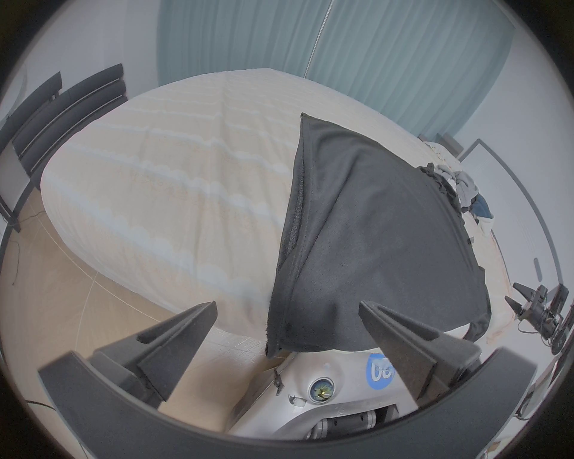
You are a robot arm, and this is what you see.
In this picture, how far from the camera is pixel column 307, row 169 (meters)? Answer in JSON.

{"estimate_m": 0.209}

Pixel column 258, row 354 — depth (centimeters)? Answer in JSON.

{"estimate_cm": 40.2}

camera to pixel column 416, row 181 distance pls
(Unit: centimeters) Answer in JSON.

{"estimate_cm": 31.6}

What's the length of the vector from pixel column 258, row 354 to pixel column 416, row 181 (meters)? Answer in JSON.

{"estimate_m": 0.672}

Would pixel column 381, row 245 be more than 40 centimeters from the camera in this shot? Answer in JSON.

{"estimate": false}

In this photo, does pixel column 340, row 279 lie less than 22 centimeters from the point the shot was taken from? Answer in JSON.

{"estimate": true}

